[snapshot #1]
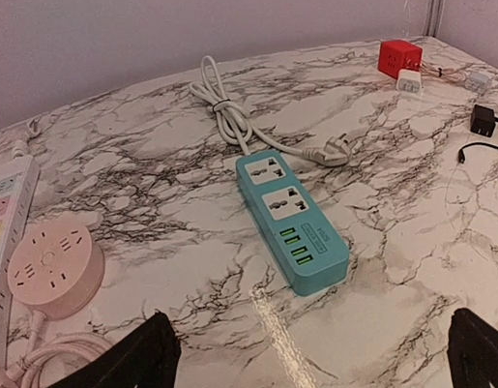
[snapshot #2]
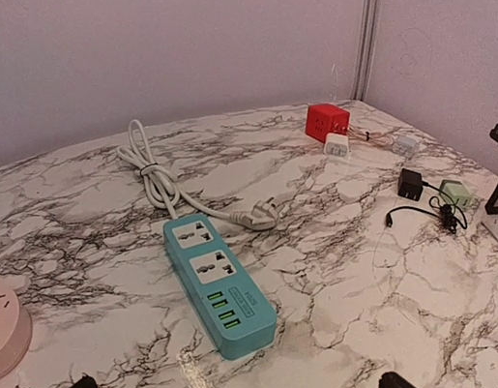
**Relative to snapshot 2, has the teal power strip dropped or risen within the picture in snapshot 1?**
risen

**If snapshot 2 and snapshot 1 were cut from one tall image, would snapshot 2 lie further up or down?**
up

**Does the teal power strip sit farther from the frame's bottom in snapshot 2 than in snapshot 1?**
no

